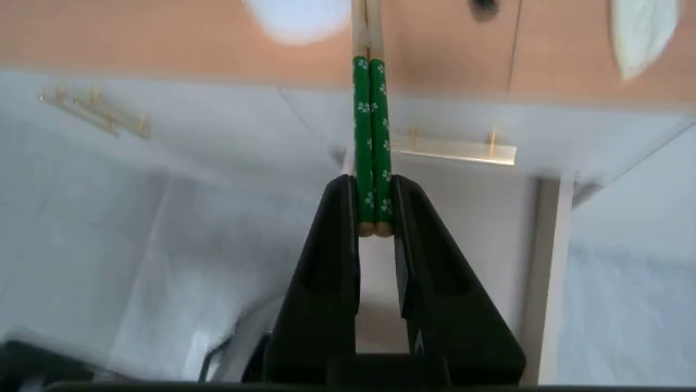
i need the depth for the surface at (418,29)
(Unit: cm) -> 32cm
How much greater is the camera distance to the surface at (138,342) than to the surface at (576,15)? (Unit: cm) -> 93cm
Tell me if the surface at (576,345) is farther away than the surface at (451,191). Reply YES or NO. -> YES
